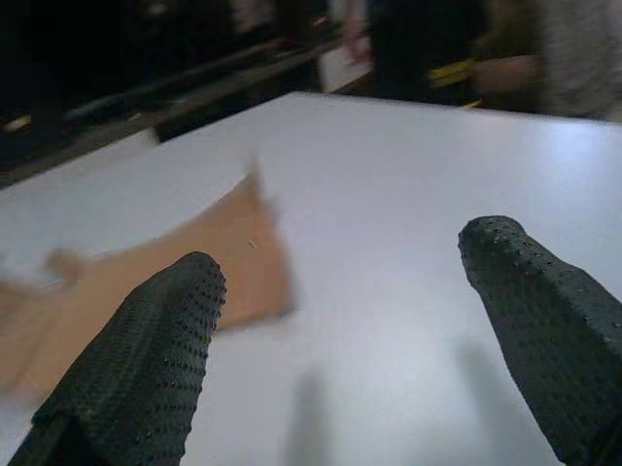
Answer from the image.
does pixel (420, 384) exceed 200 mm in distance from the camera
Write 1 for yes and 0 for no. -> 0
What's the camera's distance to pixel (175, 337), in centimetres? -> 7.0 cm.
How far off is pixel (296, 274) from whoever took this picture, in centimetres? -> 26.0 cm.
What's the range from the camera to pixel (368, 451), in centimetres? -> 15.0 cm.
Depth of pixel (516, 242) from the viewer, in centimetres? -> 8.0 cm.
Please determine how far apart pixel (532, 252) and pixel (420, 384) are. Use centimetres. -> 11.2 cm.
